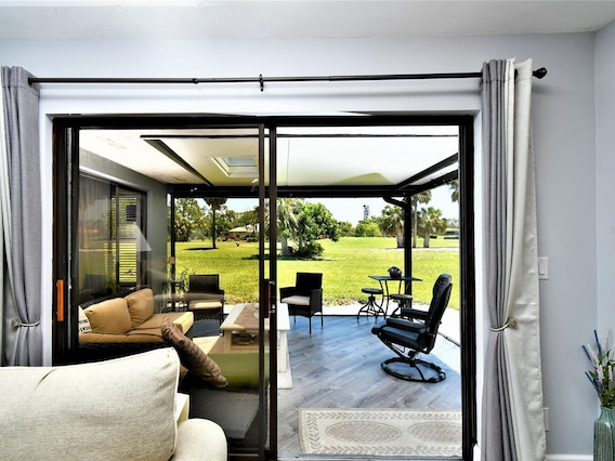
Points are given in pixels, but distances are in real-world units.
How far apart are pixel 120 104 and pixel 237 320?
146cm

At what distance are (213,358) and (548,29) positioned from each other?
276 centimetres

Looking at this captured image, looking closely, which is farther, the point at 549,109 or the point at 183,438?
the point at 549,109

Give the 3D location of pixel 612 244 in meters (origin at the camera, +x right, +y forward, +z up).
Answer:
(1.69, 1.85, -0.08)

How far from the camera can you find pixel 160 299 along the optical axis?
2.06m

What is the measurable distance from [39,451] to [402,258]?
6.27 metres

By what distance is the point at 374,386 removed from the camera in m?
3.27

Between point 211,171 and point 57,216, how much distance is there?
0.96m

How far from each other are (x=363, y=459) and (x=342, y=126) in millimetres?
2080

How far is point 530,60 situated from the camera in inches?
69.3

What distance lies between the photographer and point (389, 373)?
359 cm

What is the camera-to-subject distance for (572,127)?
6.32ft

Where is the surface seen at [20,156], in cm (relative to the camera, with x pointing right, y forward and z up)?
(-160, 181, 41)

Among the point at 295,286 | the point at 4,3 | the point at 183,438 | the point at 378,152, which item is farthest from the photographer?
the point at 295,286

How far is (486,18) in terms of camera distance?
180 centimetres

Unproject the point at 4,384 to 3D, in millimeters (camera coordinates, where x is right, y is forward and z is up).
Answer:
(-1087, 1167, -554)

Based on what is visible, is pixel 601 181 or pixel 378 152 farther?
pixel 378 152

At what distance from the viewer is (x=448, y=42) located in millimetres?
1932

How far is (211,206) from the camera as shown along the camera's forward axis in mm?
2060

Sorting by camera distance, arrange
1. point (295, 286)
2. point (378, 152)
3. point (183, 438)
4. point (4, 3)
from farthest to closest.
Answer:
point (295, 286) > point (378, 152) > point (4, 3) > point (183, 438)

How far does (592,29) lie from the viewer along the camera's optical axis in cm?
190

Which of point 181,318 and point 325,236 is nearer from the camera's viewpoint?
point 181,318

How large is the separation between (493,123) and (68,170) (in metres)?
2.49
